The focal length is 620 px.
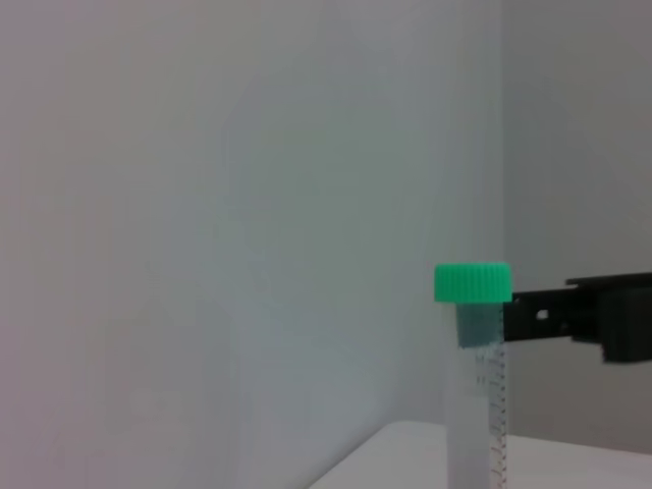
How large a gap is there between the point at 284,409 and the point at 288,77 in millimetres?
251

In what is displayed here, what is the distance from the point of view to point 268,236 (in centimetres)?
45.1

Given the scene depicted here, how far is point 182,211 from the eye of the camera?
0.38 m

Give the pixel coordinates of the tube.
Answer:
(475,408)

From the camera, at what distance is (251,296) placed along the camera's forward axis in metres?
0.44

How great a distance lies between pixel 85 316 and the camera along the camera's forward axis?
0.32m

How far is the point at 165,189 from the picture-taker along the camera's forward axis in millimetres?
367

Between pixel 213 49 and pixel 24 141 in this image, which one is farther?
pixel 213 49

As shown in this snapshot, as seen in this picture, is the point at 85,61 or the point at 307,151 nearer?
the point at 85,61

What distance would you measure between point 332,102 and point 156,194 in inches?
8.32

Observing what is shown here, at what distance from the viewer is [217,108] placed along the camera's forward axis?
40.3cm

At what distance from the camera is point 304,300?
49.3cm

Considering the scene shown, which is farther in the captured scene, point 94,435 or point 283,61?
point 283,61

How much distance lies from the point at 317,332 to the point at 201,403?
0.14 meters

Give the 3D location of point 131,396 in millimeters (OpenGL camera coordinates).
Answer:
(-105, -84, -350)

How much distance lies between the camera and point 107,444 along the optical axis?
1.104ft

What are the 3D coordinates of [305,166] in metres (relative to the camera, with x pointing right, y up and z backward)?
(-0.011, 0.064, -0.488)

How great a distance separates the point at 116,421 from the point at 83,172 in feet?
0.45
